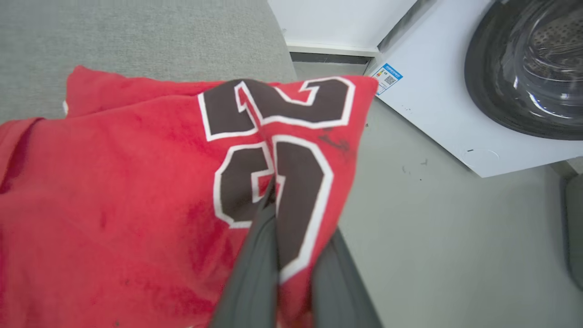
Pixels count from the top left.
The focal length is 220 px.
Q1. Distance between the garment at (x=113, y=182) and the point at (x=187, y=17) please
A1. about 18.6 centimeters

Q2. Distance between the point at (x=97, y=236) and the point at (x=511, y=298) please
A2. about 103.1 centimeters

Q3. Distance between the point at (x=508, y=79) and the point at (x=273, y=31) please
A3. about 65.3 centimeters

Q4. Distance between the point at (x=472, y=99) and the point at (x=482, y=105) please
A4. about 3.1 centimeters

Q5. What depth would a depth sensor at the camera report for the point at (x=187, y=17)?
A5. about 22.2 centimeters

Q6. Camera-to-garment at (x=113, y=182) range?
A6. about 12.4 centimeters

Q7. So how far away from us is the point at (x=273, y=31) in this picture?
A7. about 28.2 centimeters

